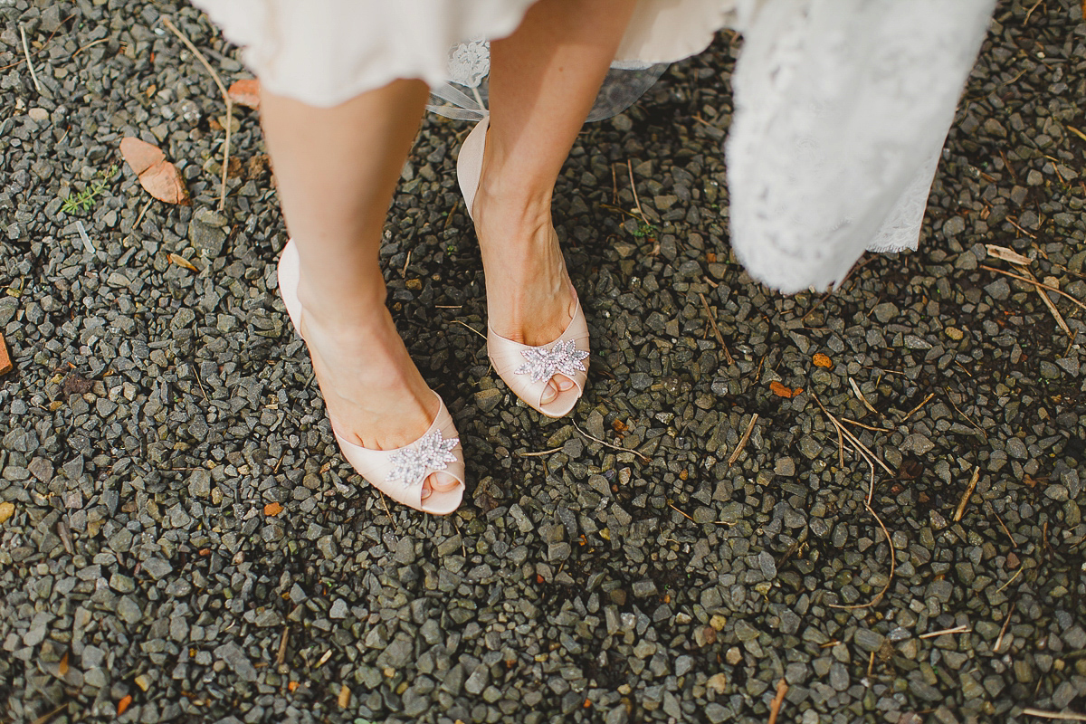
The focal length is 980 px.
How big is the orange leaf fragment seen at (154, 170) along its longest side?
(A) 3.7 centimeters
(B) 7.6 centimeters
(B)
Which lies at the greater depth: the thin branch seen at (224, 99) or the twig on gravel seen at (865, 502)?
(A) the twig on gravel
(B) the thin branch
(B)
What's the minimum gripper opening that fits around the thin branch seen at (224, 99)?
0.6 centimeters
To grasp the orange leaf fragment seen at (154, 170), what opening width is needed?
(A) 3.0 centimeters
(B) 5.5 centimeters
(A)
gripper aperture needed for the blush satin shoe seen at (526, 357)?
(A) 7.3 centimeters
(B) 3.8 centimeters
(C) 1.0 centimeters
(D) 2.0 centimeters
(A)
